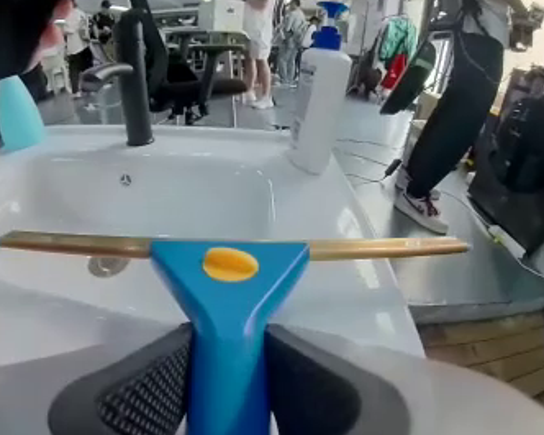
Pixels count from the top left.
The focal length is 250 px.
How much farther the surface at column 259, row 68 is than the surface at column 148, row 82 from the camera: 1.60 meters.
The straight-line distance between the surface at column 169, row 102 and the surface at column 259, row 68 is 1.91 meters.
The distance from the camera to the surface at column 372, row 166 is 1.77 meters.
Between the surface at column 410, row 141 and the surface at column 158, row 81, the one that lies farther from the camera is the surface at column 410, row 141.
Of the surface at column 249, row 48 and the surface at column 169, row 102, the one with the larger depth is the surface at column 249, row 48.
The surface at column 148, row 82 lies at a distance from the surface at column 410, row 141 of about 1.61 meters.
